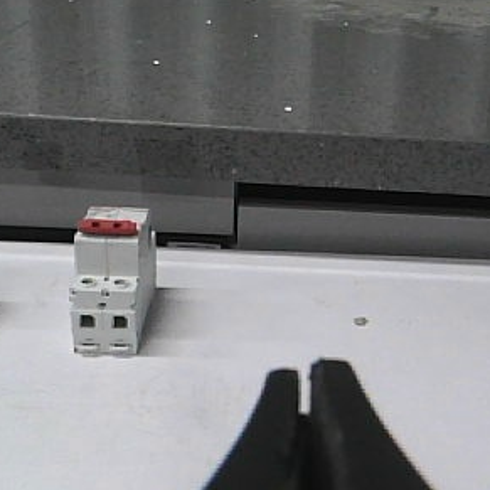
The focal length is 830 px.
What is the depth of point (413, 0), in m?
1.049
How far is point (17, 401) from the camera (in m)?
0.427
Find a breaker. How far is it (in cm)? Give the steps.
Pixel: (111, 290)
Edges: (107, 354), (117, 208)
Size in pixels = sqrt((117 - 107)^2 + (354 - 208)^2) = 146 px
Actual size: about 8.3 cm
Distance = focal length * actual size / size in pixels = 830 * 8.3 / 146 = 47.2 cm
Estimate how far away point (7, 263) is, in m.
0.560
